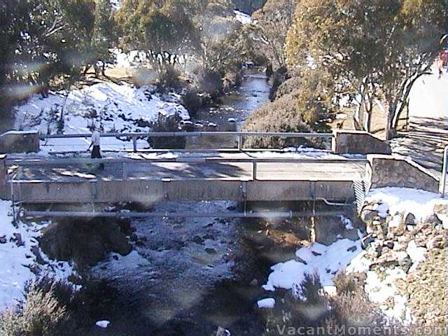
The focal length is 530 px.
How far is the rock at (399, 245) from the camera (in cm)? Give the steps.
Edges: (393, 245), (406, 246)
Real span ≈ 24.5 cm
Span in the image = √((406 − 393)² + (246 − 245)²) = 13 px
Distance from the camera = focal length × real span / span in the image = 530 × 24.5 / 13 = 998.8 cm
